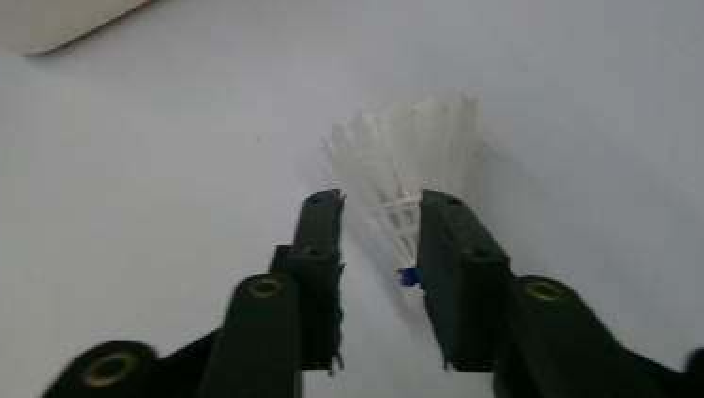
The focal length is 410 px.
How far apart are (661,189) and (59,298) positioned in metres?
0.274

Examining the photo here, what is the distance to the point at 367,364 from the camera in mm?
162

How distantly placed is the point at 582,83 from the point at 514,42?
4.0 centimetres

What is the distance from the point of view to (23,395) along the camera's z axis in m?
0.170

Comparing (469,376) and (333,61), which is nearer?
(469,376)

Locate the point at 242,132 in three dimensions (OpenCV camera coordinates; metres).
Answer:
(-0.057, -0.034, 0.210)

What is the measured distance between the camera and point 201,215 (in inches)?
7.64

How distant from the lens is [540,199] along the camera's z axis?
183 mm

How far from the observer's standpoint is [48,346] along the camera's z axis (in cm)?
17.7

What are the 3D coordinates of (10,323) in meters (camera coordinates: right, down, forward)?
(-0.157, 0.057, 0.183)

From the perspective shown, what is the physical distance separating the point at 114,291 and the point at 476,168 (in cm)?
17.5

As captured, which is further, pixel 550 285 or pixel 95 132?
pixel 95 132

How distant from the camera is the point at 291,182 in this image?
19.7 cm

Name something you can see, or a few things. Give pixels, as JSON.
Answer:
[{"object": "white feathered shuttlecock", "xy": [412, 144]}]

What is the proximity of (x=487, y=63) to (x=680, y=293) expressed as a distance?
0.132 meters

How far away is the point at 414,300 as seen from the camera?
16.5 centimetres

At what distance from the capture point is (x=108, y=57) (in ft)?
0.785

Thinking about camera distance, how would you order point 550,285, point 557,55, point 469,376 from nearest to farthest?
point 550,285 < point 469,376 < point 557,55
